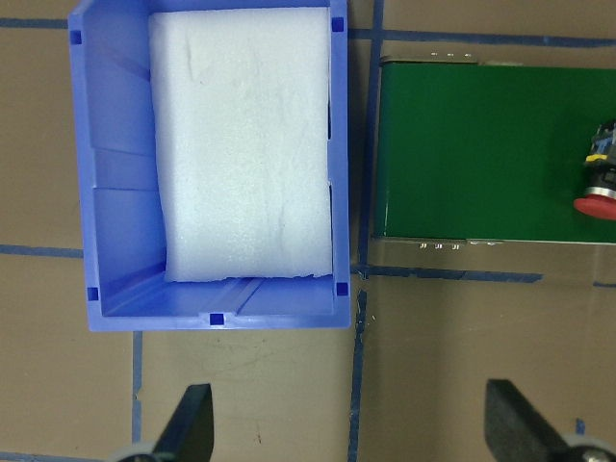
1. Find the distance between pixel (456, 391) and pixel (152, 168). I need it in cm.
Just about 38.8cm.
2. what is distance of pixel (456, 391) to the camera
I need it in cm.
Pixel (456, 391) sits about 47.6cm away.
3. depth from camera for pixel (475, 272)
I need it in cm.
It's about 46.5cm away.
4. Estimate the distance between the camera and pixel (168, 169). I need it in cm.
I'd say 43.5cm.
5. Depth of pixel (470, 318) from the viewer? I need it in cm.
I'd estimate 46.9cm.
6. What's the spatial distance between pixel (470, 318) and pixel (475, 272)? I need it in cm.
4.8cm
7. Camera-to-pixel (152, 168) range? I need it in cm.
Close to 43.1cm.
